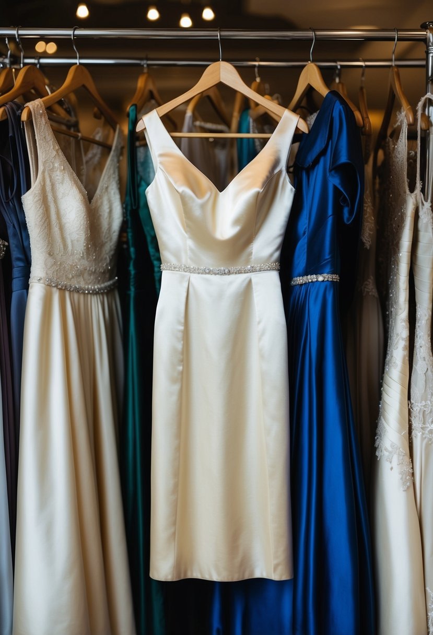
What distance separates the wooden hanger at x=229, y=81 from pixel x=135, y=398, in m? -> roughly 0.84 m
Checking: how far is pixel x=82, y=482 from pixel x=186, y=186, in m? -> Looks like 0.74 m.
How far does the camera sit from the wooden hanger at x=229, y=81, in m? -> I'd estimate 1.87 m.
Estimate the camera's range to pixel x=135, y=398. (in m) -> About 1.92 m from the camera.
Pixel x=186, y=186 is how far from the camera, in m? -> It's about 1.77 m away.
